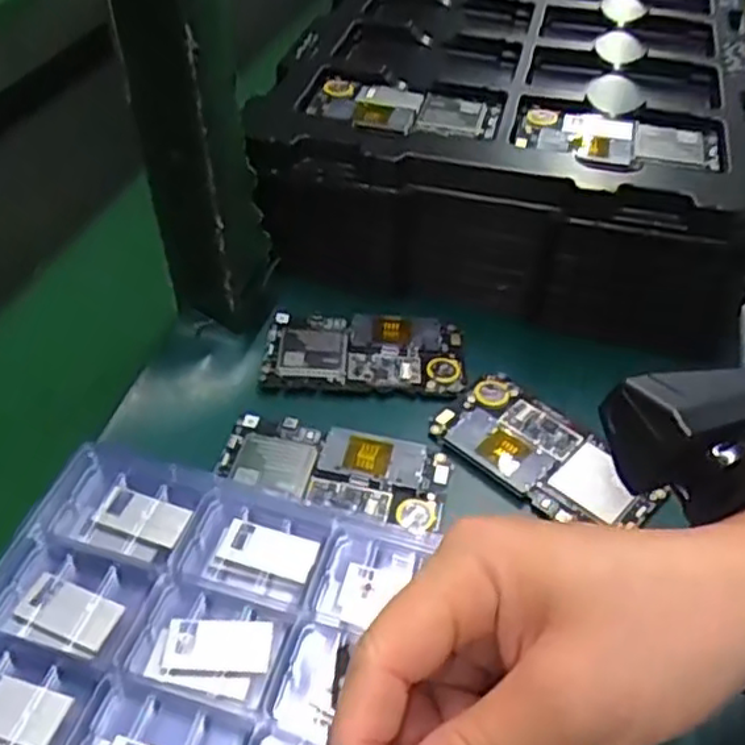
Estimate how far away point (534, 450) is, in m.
0.427
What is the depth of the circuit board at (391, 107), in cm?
50.5
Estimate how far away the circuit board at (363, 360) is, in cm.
48.9
